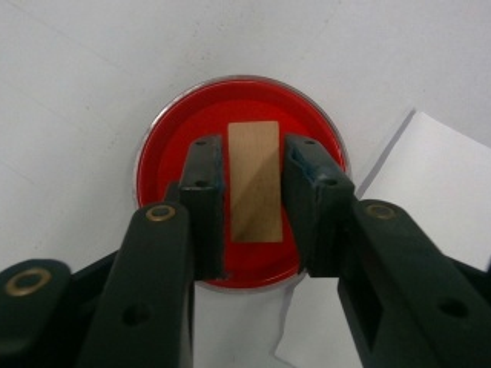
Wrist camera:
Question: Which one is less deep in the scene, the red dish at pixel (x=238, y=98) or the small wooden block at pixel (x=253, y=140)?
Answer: Weighing the red dish at pixel (x=238, y=98) against the small wooden block at pixel (x=253, y=140) for camera distance, the nearer is the small wooden block.

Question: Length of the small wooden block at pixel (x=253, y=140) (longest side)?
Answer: The physical length of the small wooden block at pixel (x=253, y=140) comes to roughly 0.032 m.

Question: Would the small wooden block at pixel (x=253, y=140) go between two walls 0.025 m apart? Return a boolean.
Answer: True

